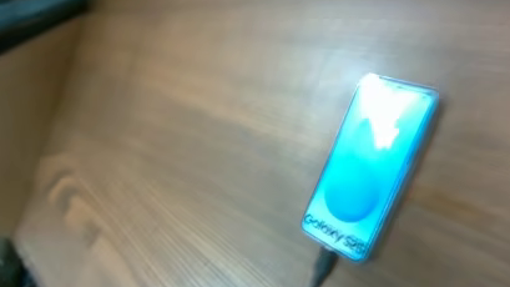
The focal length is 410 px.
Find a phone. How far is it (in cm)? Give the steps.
Location: (387, 124)
Opposite edges: (334, 251), (404, 83)
Size in the image = √((404 - 334)² + (251 - 83)²) = 182 px
True size ≈ 14.9 cm
Distance = focal length × true size / size in the image = 410 × 14.9 / 182 = 33.6 cm
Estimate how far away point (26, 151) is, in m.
0.844
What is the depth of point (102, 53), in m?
0.736
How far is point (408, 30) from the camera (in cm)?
33.8
